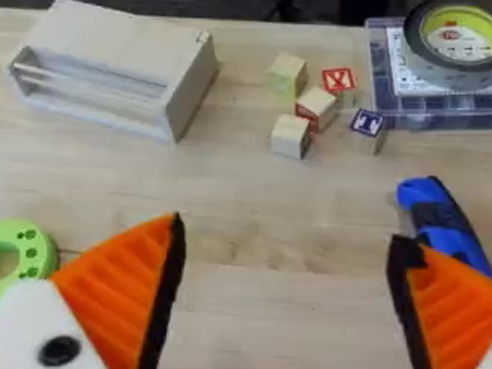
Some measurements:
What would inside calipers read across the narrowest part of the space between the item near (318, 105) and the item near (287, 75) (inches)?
Around 1 inch
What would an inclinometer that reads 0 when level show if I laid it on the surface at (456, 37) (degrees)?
Around 6°
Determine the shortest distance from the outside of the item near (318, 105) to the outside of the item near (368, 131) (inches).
Around 1 inch
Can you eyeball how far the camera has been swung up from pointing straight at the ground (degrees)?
Around 33°
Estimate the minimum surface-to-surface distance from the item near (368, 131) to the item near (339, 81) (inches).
Around 1 inch
